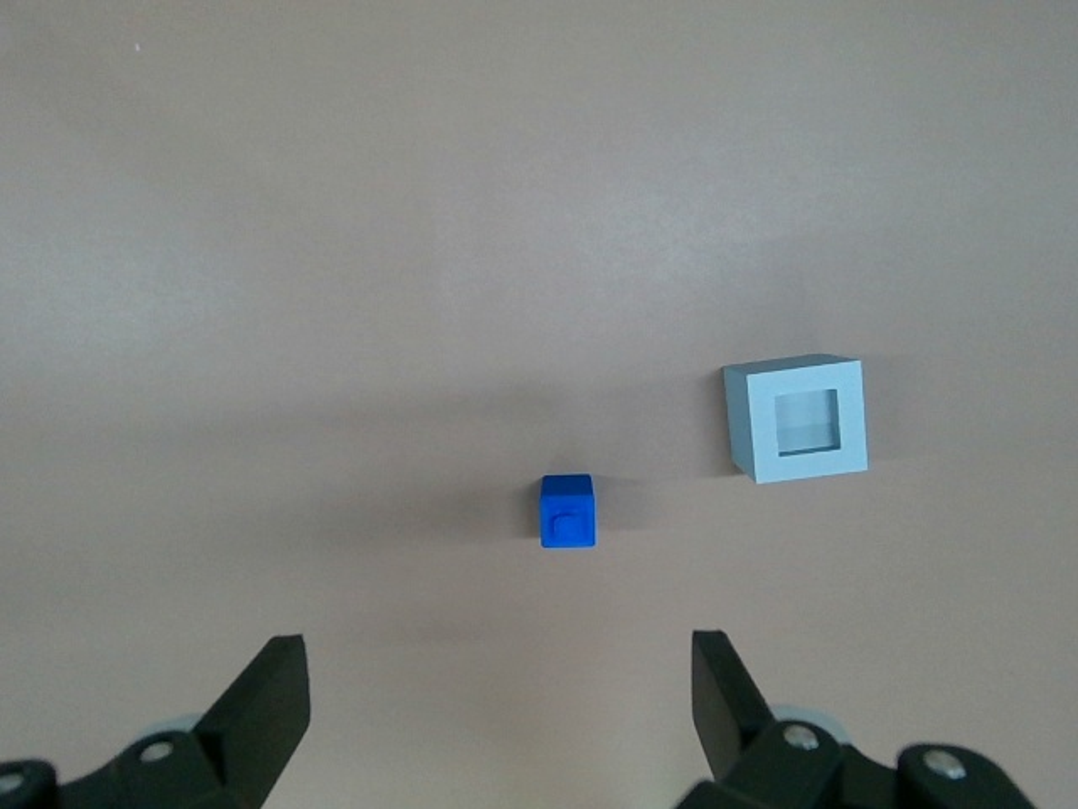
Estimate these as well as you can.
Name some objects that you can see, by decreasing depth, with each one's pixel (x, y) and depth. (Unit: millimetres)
blue block: [568, 503], 544 mm
blue block: [804, 417], 534 mm

